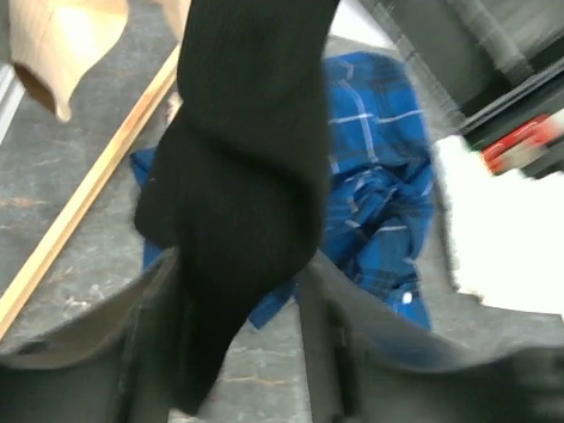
Tell me if the tool tip is pointed at the black sock near (234, 194) with no more than 4.4 cm of miss. Return a boolean.
Answer:
True
Tell me how much farther the gripper must advance to line up with the black sock near (234, 194). Answer in a sentence.
Answer:
I'd say 1 cm.
